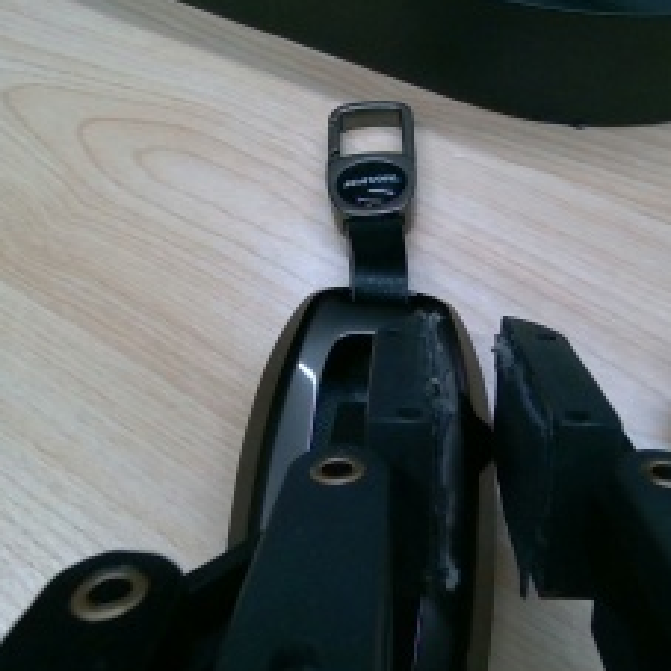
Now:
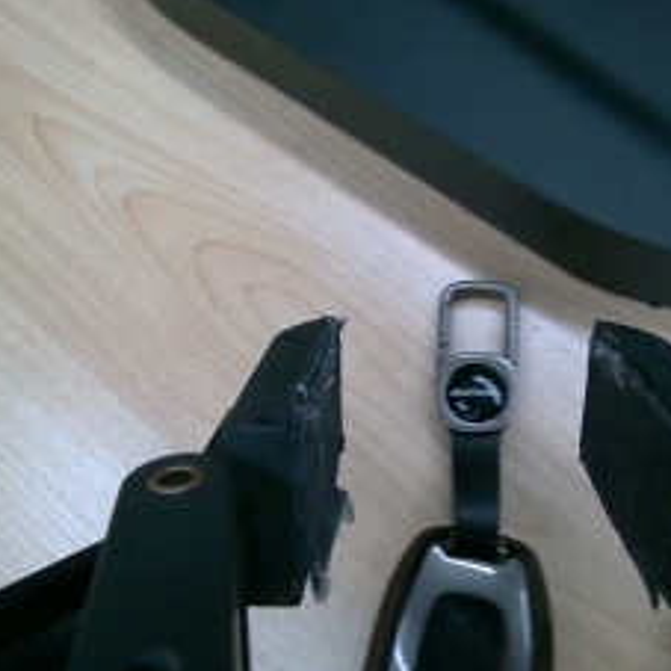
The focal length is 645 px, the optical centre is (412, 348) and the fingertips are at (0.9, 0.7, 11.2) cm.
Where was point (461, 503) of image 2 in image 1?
[360, 273]
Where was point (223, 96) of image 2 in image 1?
[115, 7]
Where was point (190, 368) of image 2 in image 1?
[68, 227]
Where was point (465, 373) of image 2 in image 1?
[358, 170]
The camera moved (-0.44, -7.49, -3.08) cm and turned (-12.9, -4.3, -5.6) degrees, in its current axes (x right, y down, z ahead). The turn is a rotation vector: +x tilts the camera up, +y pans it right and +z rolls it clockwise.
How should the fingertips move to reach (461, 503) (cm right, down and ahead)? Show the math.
Match in image 1: (360, 273)
Lens distortion: small
Corrected for the turn = (360, 273) rotated by (12.9, 4.3, 5.6) degrees = (422, 117)
Shift in y = 117 − 503 = -386 px
Pixels from centre = 117 − 348 = -231 px
Depth = (focal length × move down − pixels from centre × move ahead) / shift = (645 × (-7.49) − (-231) × (-3.08)) / (-386) = (-4831.05 − 711.48) / (-386) = -5542.53 / (-386) = 14.4 cm
Right of the camera = (x − centre x) × depth / focal length = (461 − 412) × 14.4 / 645 = 1.1 cm
Down from the camera = (y − centre y) × depth / focal length = (503 − 348) × 14.4 / 645 = 3.5 cm
From the fingertips = (right, down, depth) − fingertips = (1.1, 3.5, 14.4) − (0.9, 0.7, 11.2) = (0.2, 2.8, 3.2) cm
Between the fingers? no
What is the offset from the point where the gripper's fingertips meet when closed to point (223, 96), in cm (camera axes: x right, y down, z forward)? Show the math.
Match in image 1: (115, 7)
Lens distortion: small
Corrected for the turn = (115, 7) rotated by (12.9, 4.3, 5.6) degrees = (174, -223)
Shift in y = -223 − 96 = -319 px
Pixels from centre = -223 − 348 = -571 px
Depth = (focal length × move down − pixels from centre × move ahead) / shift = (645 × (-7.49) − (-571) × (-3.08)) / (-319) = (-4831.05 − 1758.68) / (-319) = -6589.73 / (-319) = 20.7 cm
Right of the camera = (x − centre x) × depth / focal length = (223 − 412) × 20.7 / 645 = -6.1 cm
Down from the camera = (y − centre y) × depth / focal length = (96 − 348) × 20.7 / 645 = -8.1 cm
From the fingertips = (right, down, depth) − fingertips = (-6.1, -8.1, 20.7) − (0.9, 0.7, 11.2) = (-7.0, -8.8, 9.5) cm
Between the fingers? no
